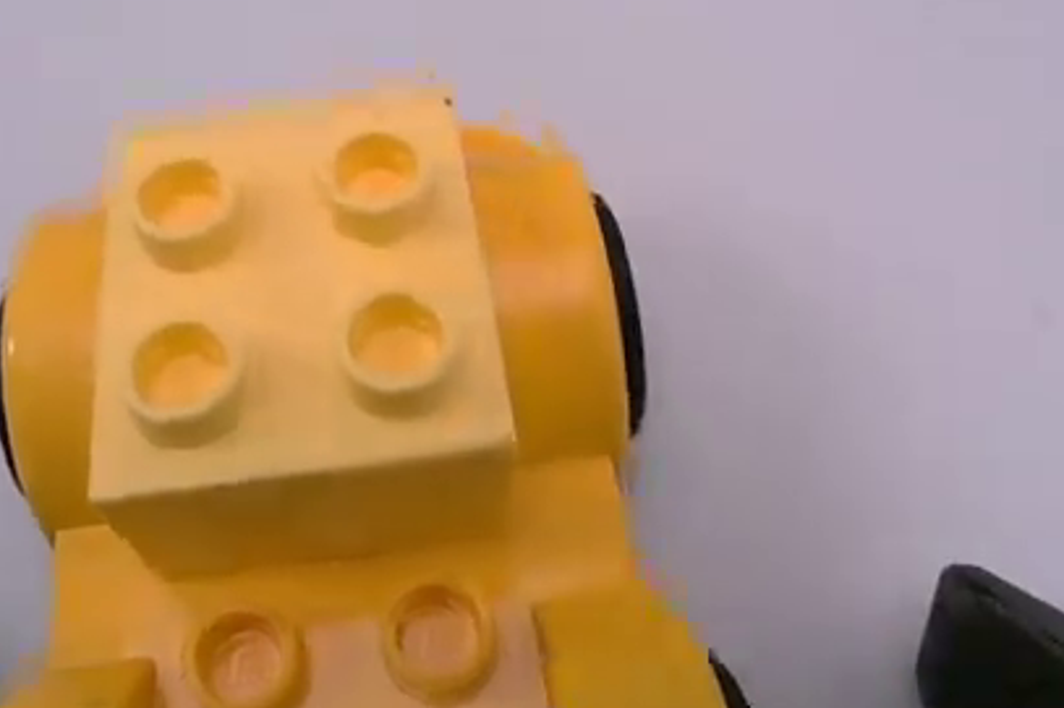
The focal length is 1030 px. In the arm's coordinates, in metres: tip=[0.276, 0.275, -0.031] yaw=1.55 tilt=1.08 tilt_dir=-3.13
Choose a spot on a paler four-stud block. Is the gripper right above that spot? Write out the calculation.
Paler four-stud block: pixel (299, 299)
Where the gripper would land: (426, 633)
Offset right in the image: about -0.008 m
Offset up in the image: about 0.019 m
Image right, in the arm's axes = (cos(yaw), sin(yaw)) = (cos(1.55), sin(1.55)) = (0.021, 1.000)
Image up, in the arm's axes = (-sin(yaw), cos(yaw)) = (-1.000, 0.021)
Move = offset right * image right + offset up * image up = -0.008 * (0.021, 1.000) + 0.019 * (-1.000, 0.021) = (-0.019, -0.008) m
New position = tip + move = (0.276, 0.275) + (-0.019, -0.008) = (0.257, 0.267) m
Distance to move = sqrt((-0.019)^2 + (-0.008)^2) = 0.021 m
Lined up (within 0.02 m)? 0.021 >= 0.02, so no
